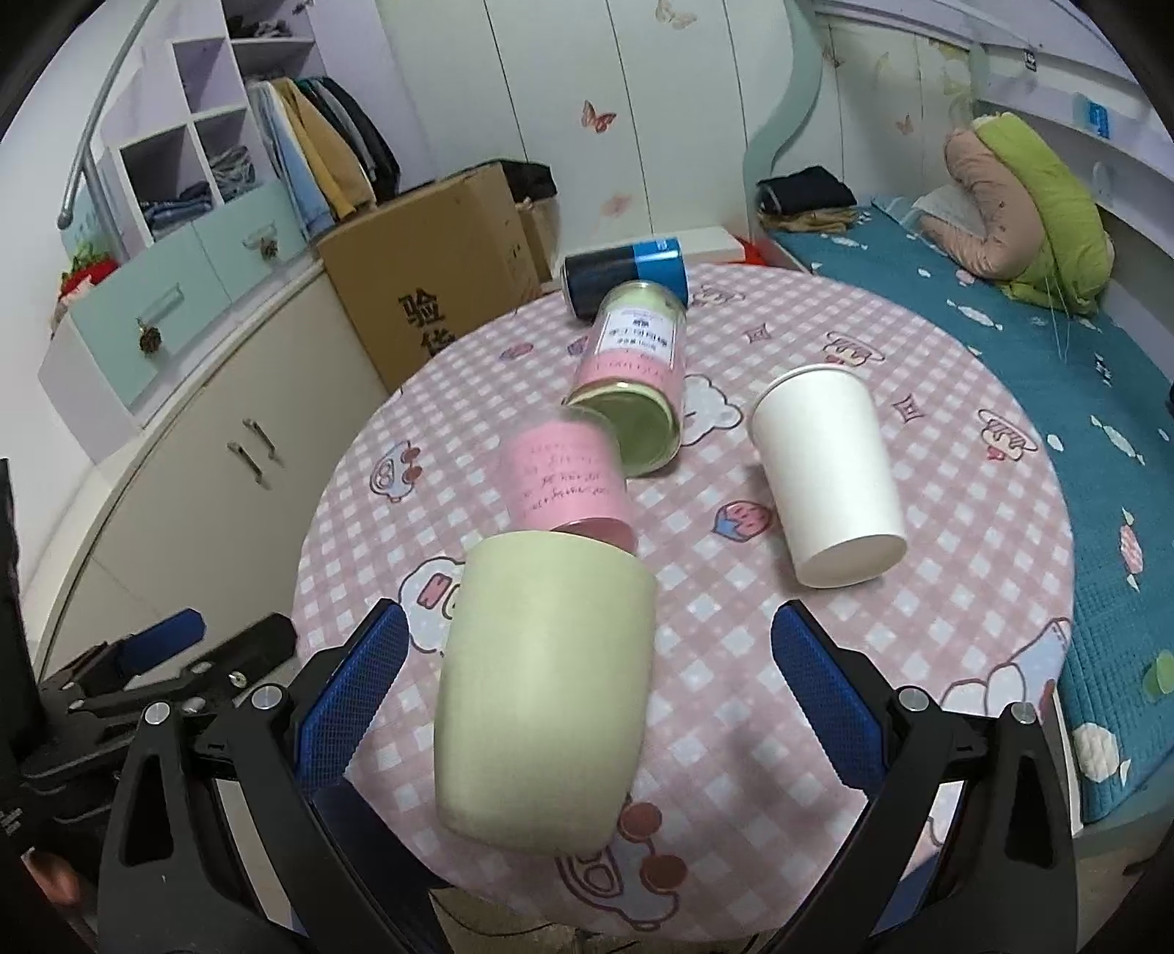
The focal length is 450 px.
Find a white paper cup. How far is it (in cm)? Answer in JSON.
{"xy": [817, 439], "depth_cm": 18.1}
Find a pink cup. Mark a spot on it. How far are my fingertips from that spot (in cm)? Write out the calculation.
Where the fingertips would meet: at (590, 602), depth ≈ 12.9 cm
Pink cup: at (560, 478), depth ≈ 20.4 cm
Ahead = object depth - fingertip depth = 20.4 - 12.9 = 7.5 cm
Right of the fingertips ≈ -1.3 cm
Down from the fingertips ≈ -3.6 cm
Distance = sqrt(ahead^2 + right^2 + down^2) = sqrt(7.5^2 + (-1.3)^2 + (-3.6)^2) = 8.4 cm
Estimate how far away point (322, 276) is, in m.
0.933
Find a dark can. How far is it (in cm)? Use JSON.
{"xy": [593, 273], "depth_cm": 37.7}
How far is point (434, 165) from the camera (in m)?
1.290
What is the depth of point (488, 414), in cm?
35.2
